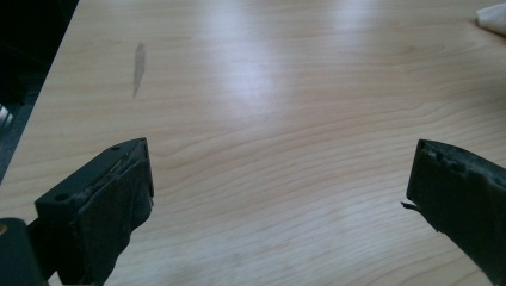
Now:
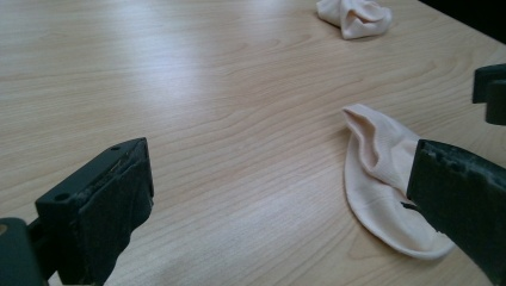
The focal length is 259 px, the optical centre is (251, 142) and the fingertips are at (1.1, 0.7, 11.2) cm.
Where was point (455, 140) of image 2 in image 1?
out of view
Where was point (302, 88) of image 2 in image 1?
[482, 90]
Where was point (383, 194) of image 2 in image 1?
out of view
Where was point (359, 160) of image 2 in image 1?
out of view
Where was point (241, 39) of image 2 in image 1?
[408, 43]
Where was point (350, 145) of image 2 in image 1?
out of view
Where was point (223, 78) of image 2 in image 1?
[403, 74]
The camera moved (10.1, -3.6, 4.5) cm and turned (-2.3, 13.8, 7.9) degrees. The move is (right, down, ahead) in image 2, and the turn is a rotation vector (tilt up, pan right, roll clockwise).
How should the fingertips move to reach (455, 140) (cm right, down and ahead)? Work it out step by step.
Match in image 1: out of view, so can't triangulate
Estimated depth ≈ 23.2 cm
Right of the camera = (x - centre x) × depth / focal length = (455 - 251) × 23.2 / 259 = 18.3 cm
Down from the camera = (y - centre y) × depth / focal length = (140 - 142) × 23.2 / 259 = -0.2 cm
Offset = (right, down, depth) - fingertips = (18.3, -0.2, 23.2) - (1.1, 0.7, 11.2) = (17.2, -0.9, 12.0) cm
Is that point where the fingertips would close? no
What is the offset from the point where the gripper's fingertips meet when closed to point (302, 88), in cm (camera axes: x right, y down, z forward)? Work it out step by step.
Match in image 1: (482, 90)
Lens distortion: small
With the camera's turn undone = (482, 90) rotated by (2.3, -13.8, -7.9) degrees = (382, 65)
Parallax in x = 382 - 302 = 80 px
Pixels from centre = 382 - 251 = 131 px
Depth = (focal length × move right - pixels from centre × move ahead) / parallax = (259 × 10.1 - 131 × 4.5) / 80 = (2615.9 - 589.5) / 80 = 2026.4 / 80 = 25.3 cm
Right of the camera = (x - centre x) × depth / focal length = (302 - 251) × 25.3 / 259 = 5.0 cm
Down from the camera = (y - centre y) × depth / focal length = (88 - 142) × 25.3 / 259 = -5.3 cm
Offset = (right, down, depth) - fingertips = (5.0, -5.3, 25.3) - (1.1, 0.7, 11.2) = (3.9, -6.0, 14.1) cm
Is that point where the fingertips would close? no
